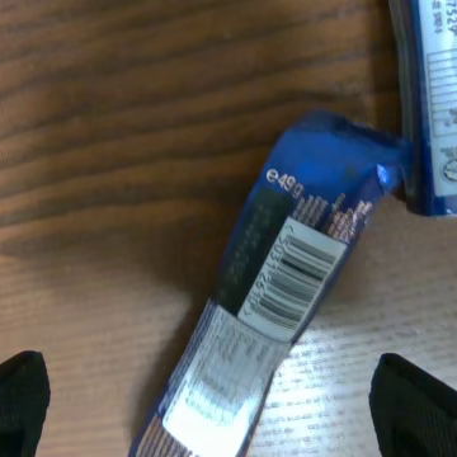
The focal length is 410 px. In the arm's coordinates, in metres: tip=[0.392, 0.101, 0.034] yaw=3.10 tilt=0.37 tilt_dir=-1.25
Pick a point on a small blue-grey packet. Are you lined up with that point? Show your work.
Small blue-grey packet: pixel (334, 165)
Where the gripper would land: (212, 343)
Error right in the picture ≈ 0.031 m
Error up in the picture ≈ 0.049 m
Picture right, in the arm's axes = (cos(yaw), sin(yaw)) = (cos(3.10), sin(3.10)) = (-0.999, 0.042)
Picture up, in the arm's axes = (-sin(yaw), cos(yaw)) = (-0.042, -0.999)
Move = error right × picture right + error up × picture up = 0.031 × (-0.999, 0.042) + 0.049 × (-0.042, -0.999) = (-0.033, -0.048) m
Target = tip + move = (0.392, 0.101) + (-0.033, -0.048) = (0.359, 0.053) m
Distance to move = √((-0.033)² + (-0.048)²) = 0.058 m
Lined up (within 0.02 m)? 0.058 ≥ 0.02, so no
